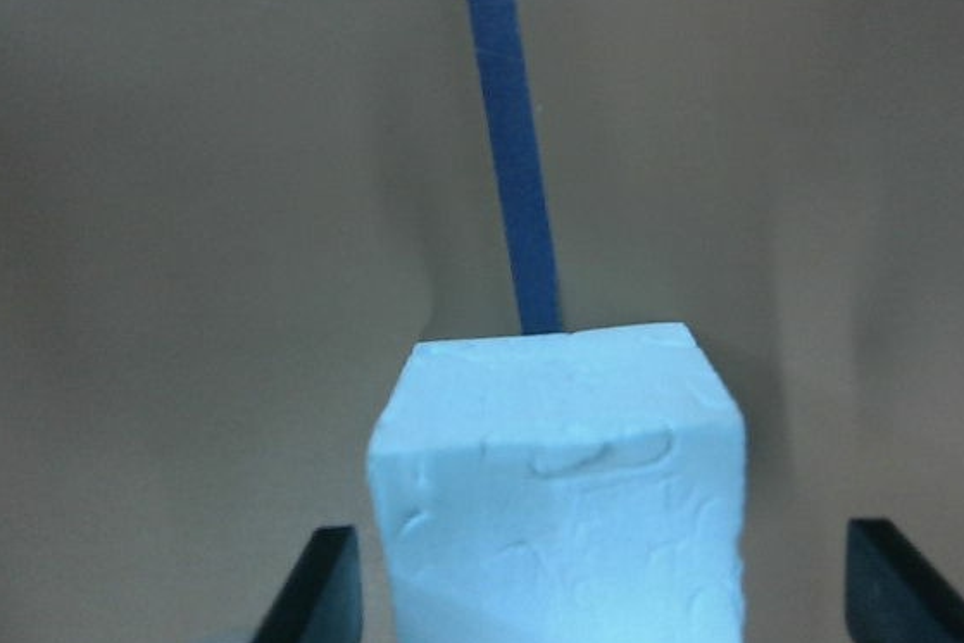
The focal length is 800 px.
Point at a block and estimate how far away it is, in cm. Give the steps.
Position in the image: (559, 474)
Edges: (373, 493), (744, 493)
Apparent span = 744 - 373 = 371 px
Physical span ≈ 5.7 cm
Depth = focal length × physical span / apparent span = 800 × 5.7 / 371 = 12.3 cm
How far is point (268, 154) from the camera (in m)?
0.176
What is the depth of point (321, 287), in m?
0.182
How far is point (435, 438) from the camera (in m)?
0.127
